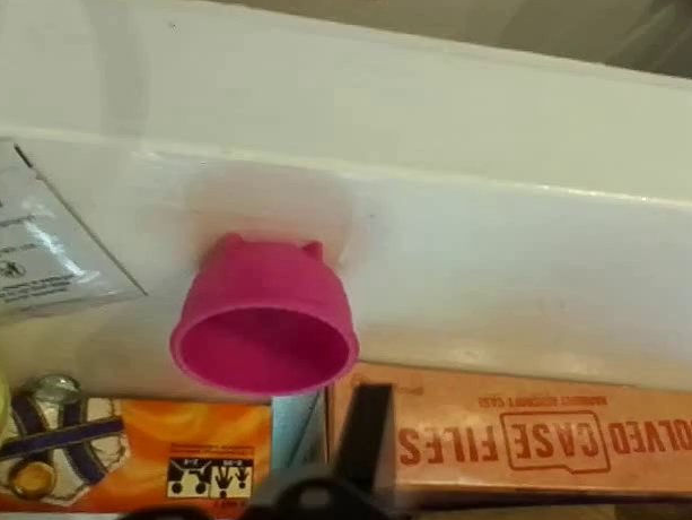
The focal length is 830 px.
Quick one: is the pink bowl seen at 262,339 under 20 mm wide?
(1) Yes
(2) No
(2)
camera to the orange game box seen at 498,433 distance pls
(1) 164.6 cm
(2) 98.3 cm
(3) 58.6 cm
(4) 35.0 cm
(4)
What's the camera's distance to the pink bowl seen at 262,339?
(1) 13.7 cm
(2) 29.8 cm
(2)
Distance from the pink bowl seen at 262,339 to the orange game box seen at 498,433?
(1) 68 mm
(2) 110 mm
(2)
